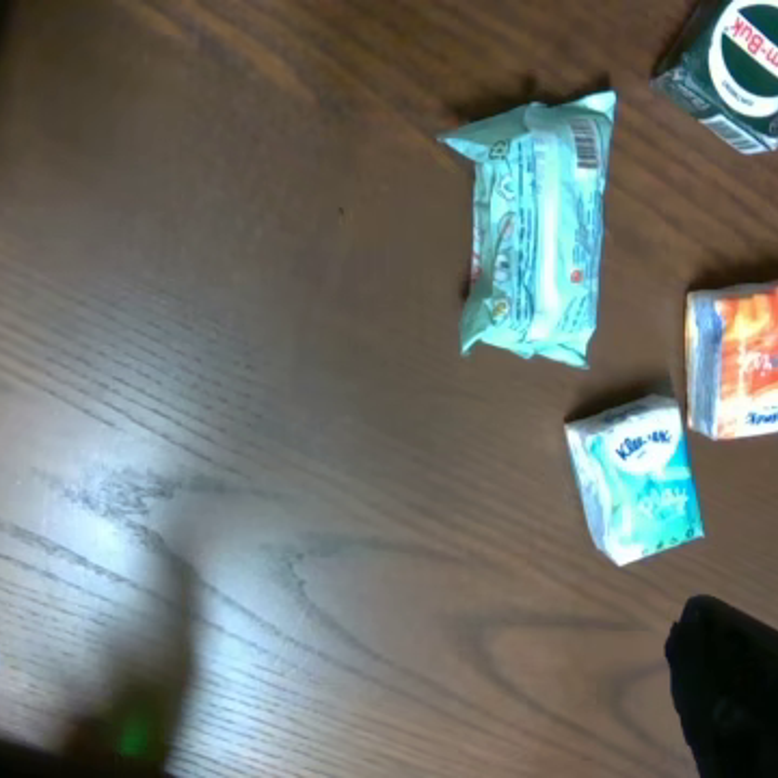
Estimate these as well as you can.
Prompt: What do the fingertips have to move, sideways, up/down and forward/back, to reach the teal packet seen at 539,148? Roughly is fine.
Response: Right by 0.09 m; up by 0.03 m; forward by 0.24 m

